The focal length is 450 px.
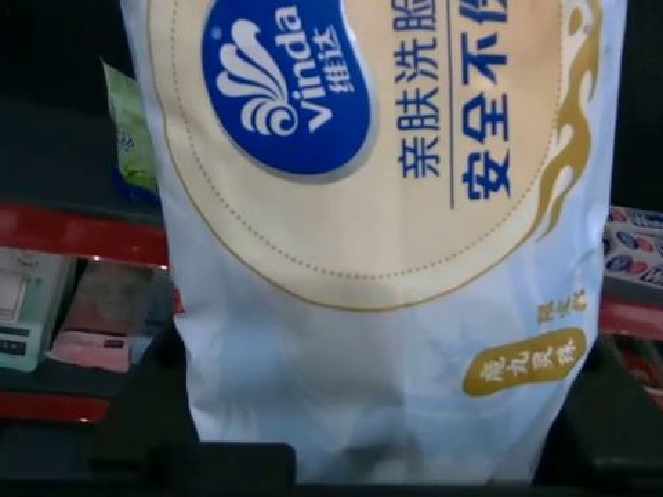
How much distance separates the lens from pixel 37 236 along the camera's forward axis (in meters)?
0.366

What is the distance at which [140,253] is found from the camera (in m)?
0.380

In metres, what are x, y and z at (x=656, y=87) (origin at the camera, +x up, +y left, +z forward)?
(0.225, -0.455, 0.633)

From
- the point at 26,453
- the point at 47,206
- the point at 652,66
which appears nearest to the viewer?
the point at 47,206

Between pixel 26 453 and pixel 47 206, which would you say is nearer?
pixel 47 206

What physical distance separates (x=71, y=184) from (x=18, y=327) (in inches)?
15.70

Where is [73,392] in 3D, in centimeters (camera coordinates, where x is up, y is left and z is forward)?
(-21.7, 38.7, 66.7)

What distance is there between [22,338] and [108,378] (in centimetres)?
13.6

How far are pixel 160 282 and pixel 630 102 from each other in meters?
0.782

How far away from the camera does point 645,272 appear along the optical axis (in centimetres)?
48.0

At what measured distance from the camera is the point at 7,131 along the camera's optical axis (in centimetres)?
41.6

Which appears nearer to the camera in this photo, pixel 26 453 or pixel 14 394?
pixel 14 394

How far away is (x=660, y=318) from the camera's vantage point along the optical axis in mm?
483

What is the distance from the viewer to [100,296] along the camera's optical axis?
2.425 ft

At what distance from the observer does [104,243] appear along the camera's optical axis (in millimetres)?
373

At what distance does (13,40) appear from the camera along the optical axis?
47.8 centimetres

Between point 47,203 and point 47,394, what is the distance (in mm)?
429
